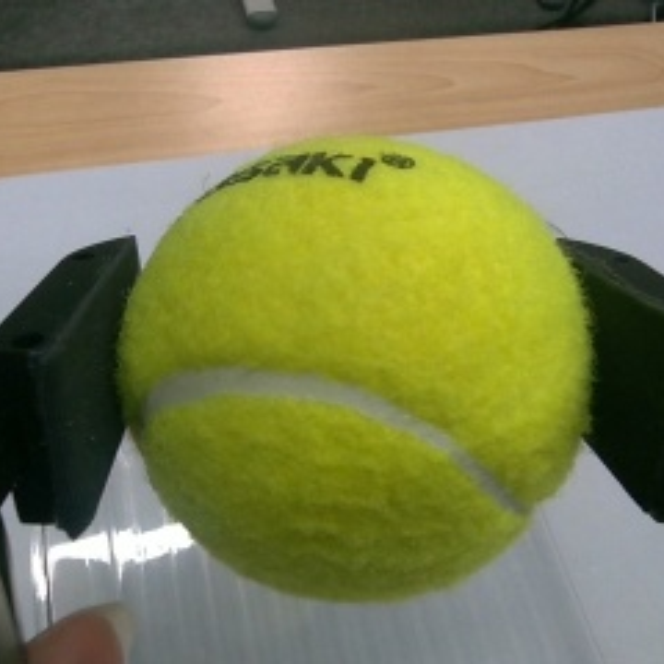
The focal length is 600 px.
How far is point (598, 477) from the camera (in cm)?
22.8
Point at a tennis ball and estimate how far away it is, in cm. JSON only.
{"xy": [355, 341], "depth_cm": 7.0}
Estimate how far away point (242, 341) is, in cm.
7.4
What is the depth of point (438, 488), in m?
0.073
